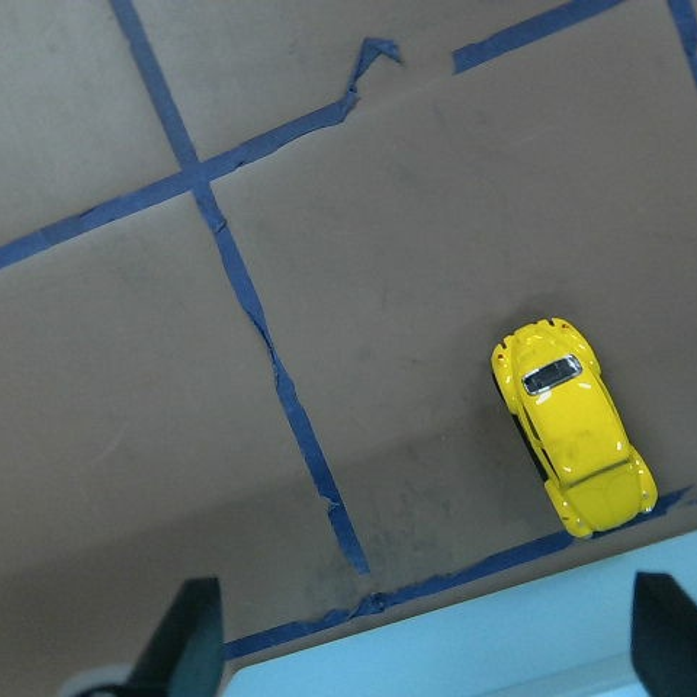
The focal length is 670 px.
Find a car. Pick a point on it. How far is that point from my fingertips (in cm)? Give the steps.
Where the fingertips would meet: at (424, 596), depth ≈ 16.0 cm
Car: at (594, 472), depth ≈ 30.3 cm
Ahead = object depth - fingertip depth = 30.3 - 16.0 = 14.3 cm
Right of the fingertips ≈ 8.6 cm
Down from the fingertips ≈ -0.2 cm
Distance = sqrt(ahead^2 + right^2 + down^2) = sqrt(14.3^2 + 8.6^2 + (-0.2)^2) = 16.7 cm
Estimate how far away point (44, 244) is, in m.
0.341
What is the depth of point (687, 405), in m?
0.332
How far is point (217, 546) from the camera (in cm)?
35.8
